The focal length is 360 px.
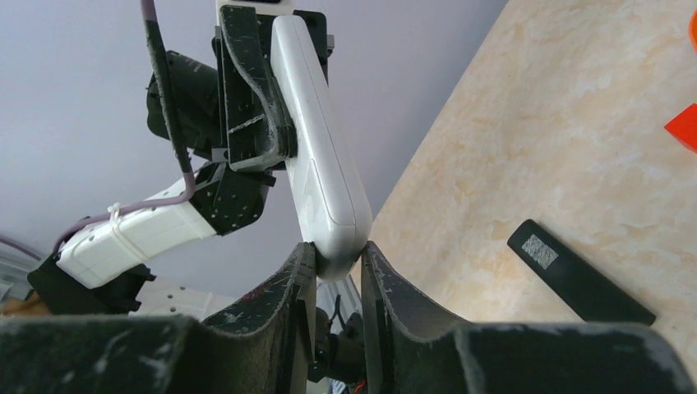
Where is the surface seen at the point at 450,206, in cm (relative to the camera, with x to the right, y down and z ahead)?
(15.7, 1.1, 54.8)

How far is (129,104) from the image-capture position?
0.65m

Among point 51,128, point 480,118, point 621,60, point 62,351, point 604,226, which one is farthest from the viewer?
point 51,128

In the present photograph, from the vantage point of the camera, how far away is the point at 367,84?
73.3 centimetres

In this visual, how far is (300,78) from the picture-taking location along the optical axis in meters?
0.15

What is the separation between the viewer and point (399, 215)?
67.9 cm

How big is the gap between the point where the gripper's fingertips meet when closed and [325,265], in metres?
0.02

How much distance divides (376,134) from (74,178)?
598 millimetres

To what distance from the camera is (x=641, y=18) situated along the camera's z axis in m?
0.40

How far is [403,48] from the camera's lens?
72.6 cm

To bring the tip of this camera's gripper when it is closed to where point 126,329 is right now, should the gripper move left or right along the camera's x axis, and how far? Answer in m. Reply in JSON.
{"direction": "left", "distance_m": 0.017}

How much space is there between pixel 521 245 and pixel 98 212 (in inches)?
29.64

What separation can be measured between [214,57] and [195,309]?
453mm

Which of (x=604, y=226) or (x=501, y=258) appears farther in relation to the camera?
(x=501, y=258)

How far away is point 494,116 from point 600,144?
0.20 metres

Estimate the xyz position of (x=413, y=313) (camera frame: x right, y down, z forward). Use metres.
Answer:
(0.014, 0.024, 0.076)

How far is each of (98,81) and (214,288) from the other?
47.2 cm

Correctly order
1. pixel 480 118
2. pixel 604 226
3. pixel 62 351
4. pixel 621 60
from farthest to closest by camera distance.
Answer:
pixel 480 118 → pixel 621 60 → pixel 604 226 → pixel 62 351

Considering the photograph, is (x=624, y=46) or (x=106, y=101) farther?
(x=106, y=101)

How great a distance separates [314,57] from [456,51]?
680 millimetres

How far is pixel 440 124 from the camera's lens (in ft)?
2.28

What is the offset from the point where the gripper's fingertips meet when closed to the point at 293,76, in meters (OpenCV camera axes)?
(-0.020, -0.074, 0.007)

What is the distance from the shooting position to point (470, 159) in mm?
559

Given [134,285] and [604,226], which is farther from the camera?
[134,285]

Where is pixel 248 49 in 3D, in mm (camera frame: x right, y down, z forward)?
(-58, -86, 204)

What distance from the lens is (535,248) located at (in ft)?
1.20

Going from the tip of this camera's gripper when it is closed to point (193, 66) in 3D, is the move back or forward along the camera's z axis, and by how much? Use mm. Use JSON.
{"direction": "forward", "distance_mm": 140}
